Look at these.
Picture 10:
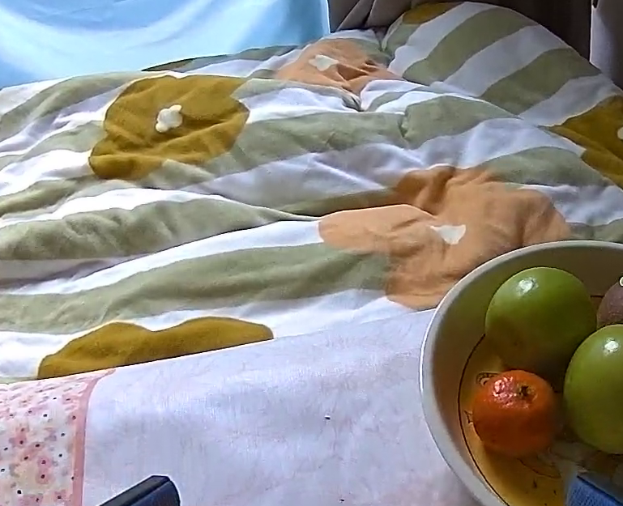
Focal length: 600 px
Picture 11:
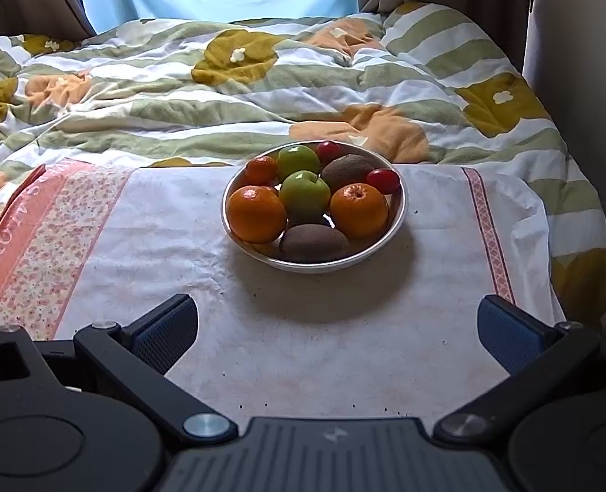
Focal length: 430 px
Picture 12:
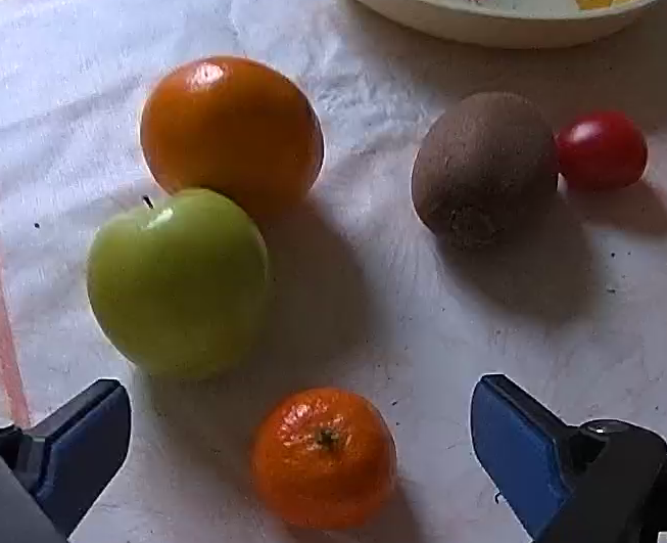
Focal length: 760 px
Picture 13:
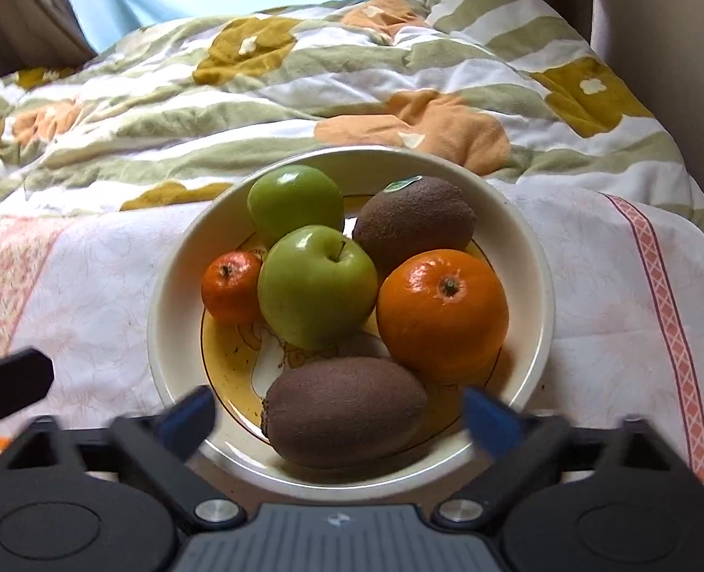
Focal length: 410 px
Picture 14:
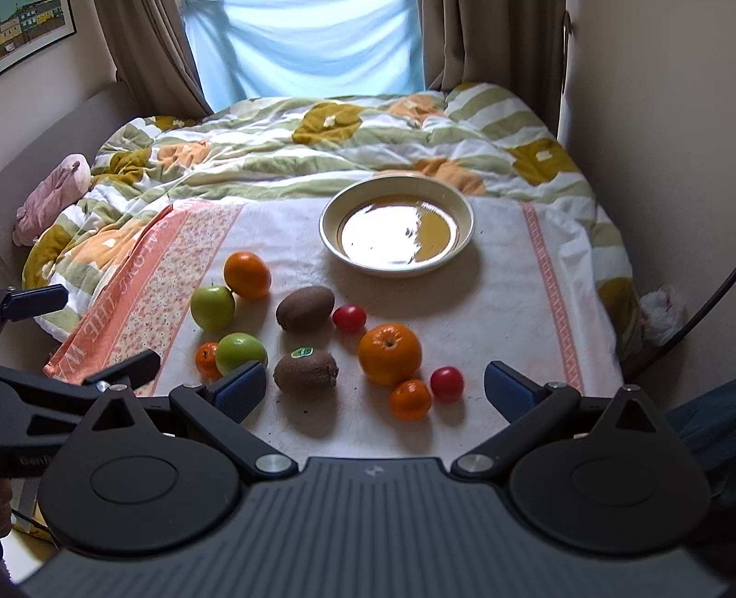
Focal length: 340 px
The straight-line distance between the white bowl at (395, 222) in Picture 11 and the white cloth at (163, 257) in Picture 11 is 10.0 in.
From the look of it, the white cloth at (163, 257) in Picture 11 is 18.7 in from the camera.
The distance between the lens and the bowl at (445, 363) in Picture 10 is 10.9 in.
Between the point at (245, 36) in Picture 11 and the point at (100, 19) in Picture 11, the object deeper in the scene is the point at (100, 19) in Picture 11.
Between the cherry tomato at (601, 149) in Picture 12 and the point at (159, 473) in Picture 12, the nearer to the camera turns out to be the point at (159, 473) in Picture 12.
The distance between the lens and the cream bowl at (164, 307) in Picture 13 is 7.9 in.
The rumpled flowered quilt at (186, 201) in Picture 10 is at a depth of 30.2 in.
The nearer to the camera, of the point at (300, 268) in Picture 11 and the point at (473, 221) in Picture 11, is the point at (300, 268) in Picture 11.
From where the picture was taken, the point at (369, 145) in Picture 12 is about 11.6 in away.
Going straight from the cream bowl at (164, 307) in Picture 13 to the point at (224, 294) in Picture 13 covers 1.4 in.
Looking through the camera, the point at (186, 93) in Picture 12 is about 9.2 in away.
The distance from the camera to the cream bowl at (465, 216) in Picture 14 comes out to 17.3 in.
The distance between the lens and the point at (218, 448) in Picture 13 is 6.1 in.
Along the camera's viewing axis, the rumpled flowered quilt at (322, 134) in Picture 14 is 41.1 in out.
